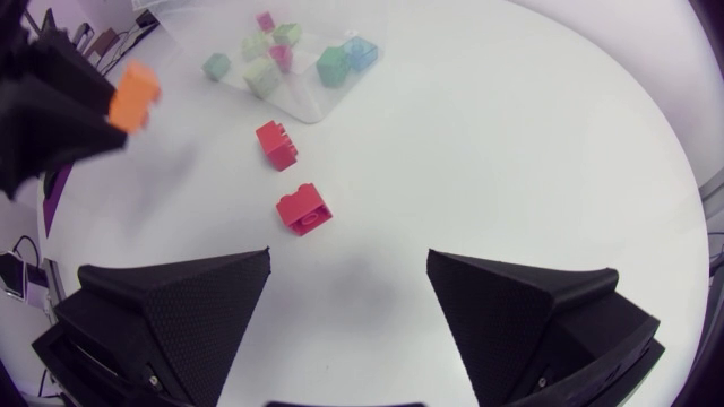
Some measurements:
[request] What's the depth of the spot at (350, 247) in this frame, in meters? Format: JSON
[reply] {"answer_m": 0.193}
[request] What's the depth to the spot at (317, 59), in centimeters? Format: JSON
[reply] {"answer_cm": 19.4}
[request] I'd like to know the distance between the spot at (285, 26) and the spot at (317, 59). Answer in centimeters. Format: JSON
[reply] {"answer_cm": 4.0}
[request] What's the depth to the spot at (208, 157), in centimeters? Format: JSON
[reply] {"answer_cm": 25.1}
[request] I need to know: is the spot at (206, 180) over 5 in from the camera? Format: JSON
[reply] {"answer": true}
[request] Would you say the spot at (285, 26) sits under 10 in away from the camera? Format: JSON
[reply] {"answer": true}
